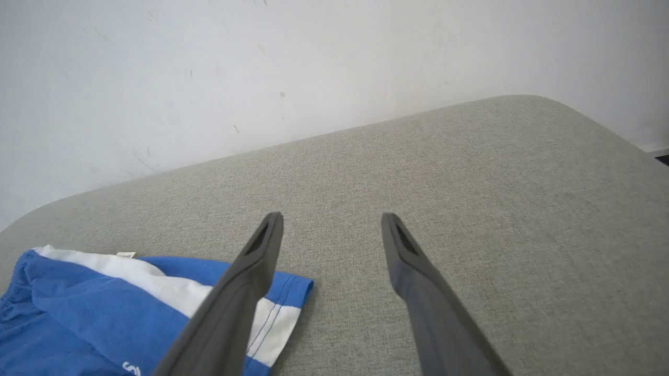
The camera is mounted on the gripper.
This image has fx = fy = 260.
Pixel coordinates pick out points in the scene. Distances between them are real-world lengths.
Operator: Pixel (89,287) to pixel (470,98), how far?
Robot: 64.8 centimetres
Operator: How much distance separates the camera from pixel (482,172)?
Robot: 26.9 centimetres
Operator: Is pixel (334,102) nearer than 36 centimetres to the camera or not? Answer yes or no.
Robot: no
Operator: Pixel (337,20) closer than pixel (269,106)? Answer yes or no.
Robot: yes
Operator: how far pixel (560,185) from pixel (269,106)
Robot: 47.8 centimetres
